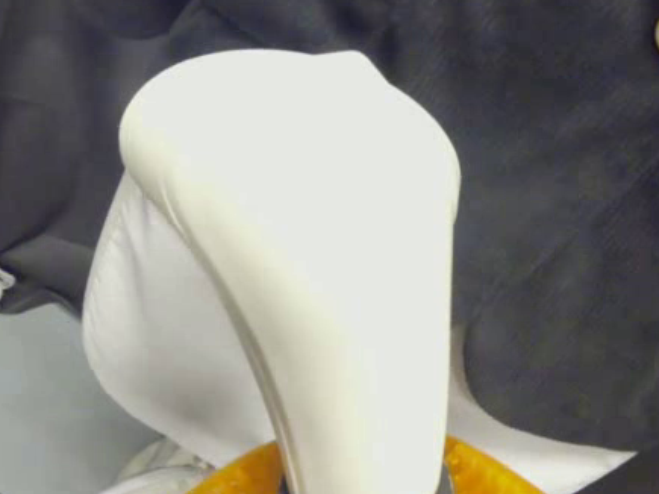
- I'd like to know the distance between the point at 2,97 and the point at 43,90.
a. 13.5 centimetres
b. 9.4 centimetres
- b
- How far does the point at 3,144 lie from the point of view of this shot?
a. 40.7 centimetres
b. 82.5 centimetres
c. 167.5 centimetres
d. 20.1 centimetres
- b
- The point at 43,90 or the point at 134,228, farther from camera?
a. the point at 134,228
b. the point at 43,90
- b
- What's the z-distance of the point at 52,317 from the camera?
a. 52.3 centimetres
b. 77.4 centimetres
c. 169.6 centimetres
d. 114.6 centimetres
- d
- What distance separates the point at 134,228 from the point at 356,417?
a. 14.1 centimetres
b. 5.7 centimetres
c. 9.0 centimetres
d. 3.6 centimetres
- a
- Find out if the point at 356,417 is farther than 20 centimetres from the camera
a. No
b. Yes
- a
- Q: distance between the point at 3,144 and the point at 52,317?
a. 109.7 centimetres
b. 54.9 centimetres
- b
